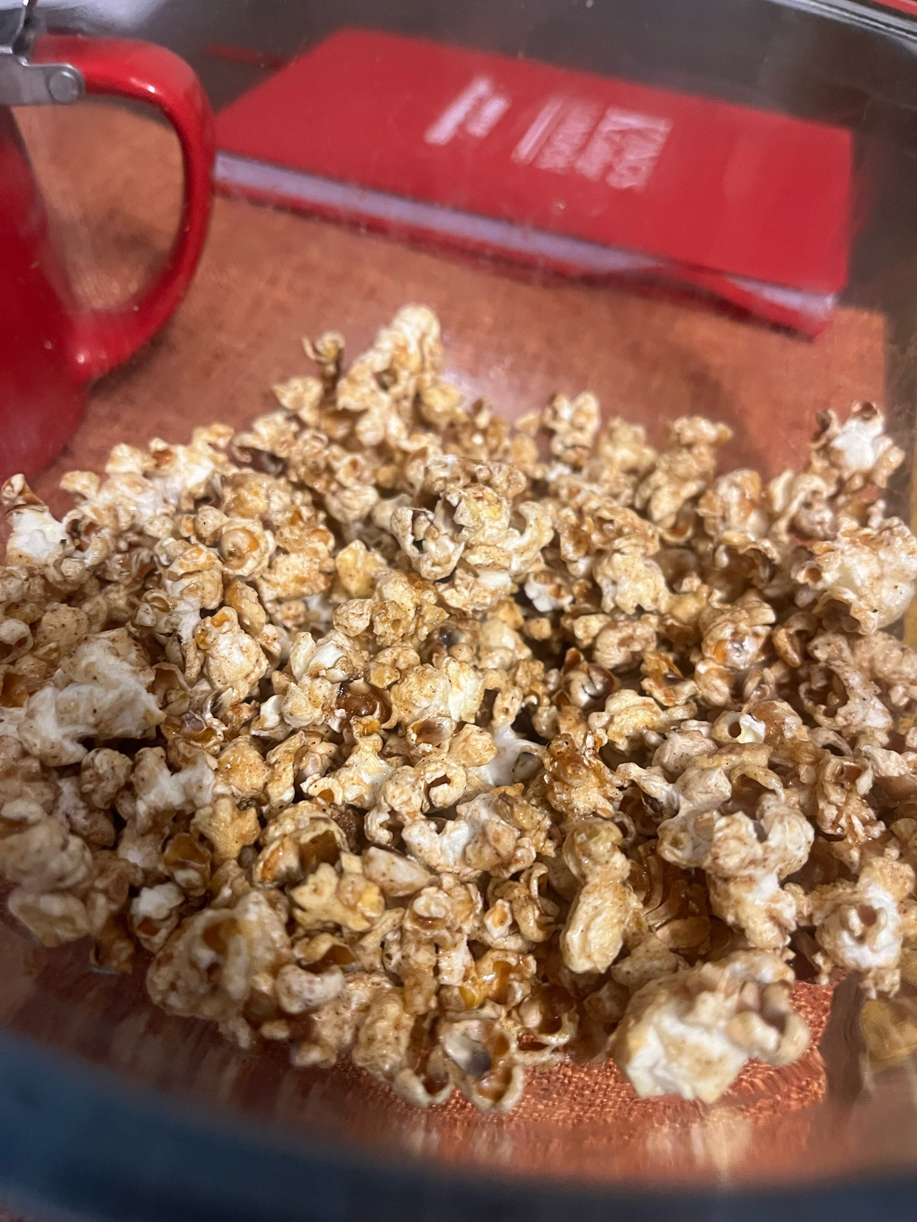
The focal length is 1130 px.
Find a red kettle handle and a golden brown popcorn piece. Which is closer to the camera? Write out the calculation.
Red kettle handle: pixel (198, 159), depth ≈ 30.1 cm
Golden brown popcorn piece: pixel (708, 1026), depth ≈ 21.5 cm
Compare the depths: 21.5 < 30.1
Closer to the camera: golden brown popcorn piece
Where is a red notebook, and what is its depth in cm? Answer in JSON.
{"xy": [549, 171], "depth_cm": 36.6}
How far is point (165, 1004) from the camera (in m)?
0.225
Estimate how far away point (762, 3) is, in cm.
32.3
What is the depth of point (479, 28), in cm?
34.7
